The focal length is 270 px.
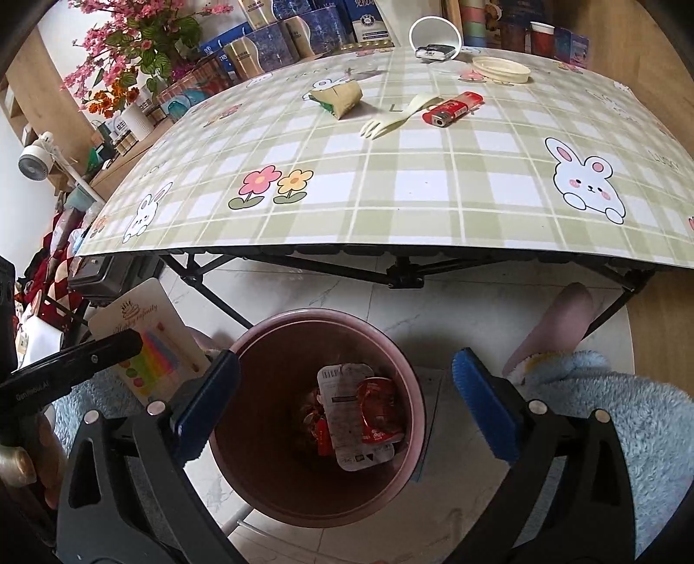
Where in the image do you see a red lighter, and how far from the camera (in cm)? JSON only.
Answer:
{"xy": [453, 108], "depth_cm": 19.7}

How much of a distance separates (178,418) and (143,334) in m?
0.12

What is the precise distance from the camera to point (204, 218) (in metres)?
0.21

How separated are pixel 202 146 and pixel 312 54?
62.2 cm

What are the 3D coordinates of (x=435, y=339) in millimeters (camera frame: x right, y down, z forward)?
(207, 144, 594)

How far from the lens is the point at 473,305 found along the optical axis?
0.61 meters

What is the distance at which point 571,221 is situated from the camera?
0.12m

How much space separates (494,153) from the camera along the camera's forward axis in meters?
0.17

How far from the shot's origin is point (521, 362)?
384 millimetres

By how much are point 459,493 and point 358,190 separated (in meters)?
0.59

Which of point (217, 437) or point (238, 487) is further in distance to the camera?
point (217, 437)

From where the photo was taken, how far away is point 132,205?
0.31m

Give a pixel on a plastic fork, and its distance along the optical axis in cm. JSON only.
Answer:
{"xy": [399, 115], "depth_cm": 22.0}

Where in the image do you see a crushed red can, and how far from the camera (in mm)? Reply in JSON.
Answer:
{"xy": [379, 408], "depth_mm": 342}

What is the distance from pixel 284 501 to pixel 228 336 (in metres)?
0.60

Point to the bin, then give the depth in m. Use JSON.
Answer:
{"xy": [416, 390], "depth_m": 0.242}

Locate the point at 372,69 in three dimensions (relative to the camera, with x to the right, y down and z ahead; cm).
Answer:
(4.0, -33.2, 33.0)

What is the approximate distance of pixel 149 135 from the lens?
0.84 m

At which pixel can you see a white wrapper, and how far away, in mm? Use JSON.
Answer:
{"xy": [342, 403], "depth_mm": 356}

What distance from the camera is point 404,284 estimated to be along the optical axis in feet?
1.13

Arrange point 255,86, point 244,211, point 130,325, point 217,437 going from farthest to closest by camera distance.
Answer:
point 255,86 > point 217,437 > point 244,211 > point 130,325

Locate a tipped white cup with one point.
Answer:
[433, 37]

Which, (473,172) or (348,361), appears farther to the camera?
(348,361)
